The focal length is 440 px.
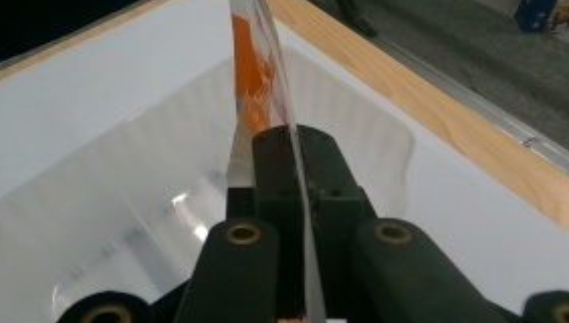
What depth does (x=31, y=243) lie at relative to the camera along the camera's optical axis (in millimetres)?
255

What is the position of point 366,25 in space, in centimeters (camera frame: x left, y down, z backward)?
(-26.1, -44.0, -141.3)

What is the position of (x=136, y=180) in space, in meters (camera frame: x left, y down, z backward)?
(0.099, 0.013, -0.288)

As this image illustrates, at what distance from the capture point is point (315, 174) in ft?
0.29

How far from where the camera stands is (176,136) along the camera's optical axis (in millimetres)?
291

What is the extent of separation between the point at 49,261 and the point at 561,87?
1409 mm

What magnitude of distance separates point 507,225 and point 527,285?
43 mm

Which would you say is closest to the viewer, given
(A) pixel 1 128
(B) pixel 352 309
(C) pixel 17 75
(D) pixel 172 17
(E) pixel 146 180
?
(B) pixel 352 309

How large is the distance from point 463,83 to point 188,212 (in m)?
1.17

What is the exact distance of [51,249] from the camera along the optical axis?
270mm

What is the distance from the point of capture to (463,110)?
41.0 cm

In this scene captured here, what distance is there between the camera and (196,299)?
0.06 metres

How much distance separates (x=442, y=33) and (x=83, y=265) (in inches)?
54.40

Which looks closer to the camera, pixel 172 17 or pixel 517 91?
pixel 172 17

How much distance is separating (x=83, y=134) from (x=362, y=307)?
0.36 metres

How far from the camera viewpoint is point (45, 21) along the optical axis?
610mm

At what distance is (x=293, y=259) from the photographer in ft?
0.27

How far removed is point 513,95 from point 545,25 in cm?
30.5

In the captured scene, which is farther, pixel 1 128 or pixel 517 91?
pixel 517 91

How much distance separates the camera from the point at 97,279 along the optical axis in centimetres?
29.4

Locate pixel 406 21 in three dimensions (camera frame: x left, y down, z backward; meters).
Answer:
(-0.401, -0.465, -1.457)

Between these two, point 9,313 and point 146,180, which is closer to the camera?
point 9,313

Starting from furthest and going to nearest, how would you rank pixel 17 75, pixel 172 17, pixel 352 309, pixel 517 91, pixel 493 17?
pixel 493 17
pixel 517 91
pixel 172 17
pixel 17 75
pixel 352 309
